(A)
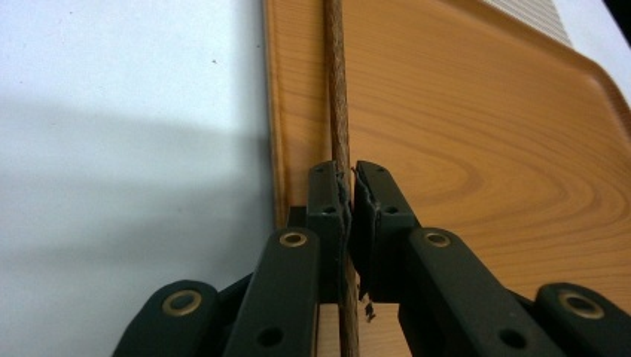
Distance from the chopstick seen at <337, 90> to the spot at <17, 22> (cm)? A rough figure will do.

10 cm.

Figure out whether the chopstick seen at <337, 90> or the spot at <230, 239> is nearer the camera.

The spot at <230, 239>.

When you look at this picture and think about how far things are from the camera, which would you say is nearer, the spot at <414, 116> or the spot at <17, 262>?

The spot at <17, 262>.

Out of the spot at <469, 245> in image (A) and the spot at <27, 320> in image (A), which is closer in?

The spot at <27, 320> in image (A).

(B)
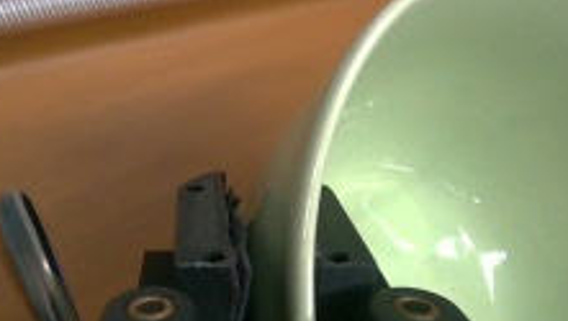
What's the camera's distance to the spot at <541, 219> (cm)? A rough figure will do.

18 cm.

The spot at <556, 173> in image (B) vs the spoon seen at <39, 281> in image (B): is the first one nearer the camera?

No.

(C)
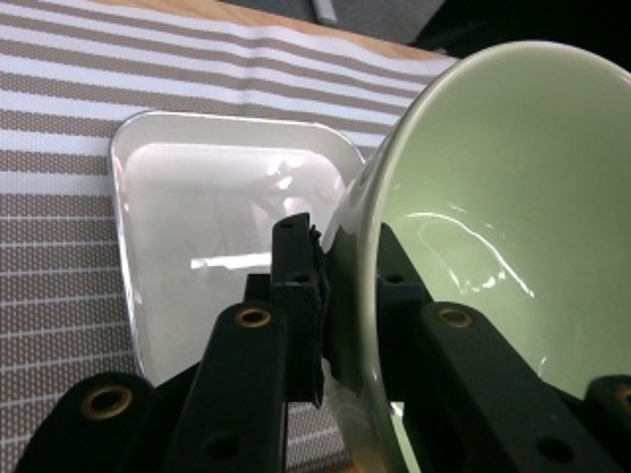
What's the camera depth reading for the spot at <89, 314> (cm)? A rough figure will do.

17 cm.

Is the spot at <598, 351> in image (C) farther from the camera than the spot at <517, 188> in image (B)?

No.

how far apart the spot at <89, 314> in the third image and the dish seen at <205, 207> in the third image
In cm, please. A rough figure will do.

8 cm.

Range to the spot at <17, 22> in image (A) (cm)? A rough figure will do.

10 cm.

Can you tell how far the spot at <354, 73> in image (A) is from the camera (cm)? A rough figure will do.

15 cm.

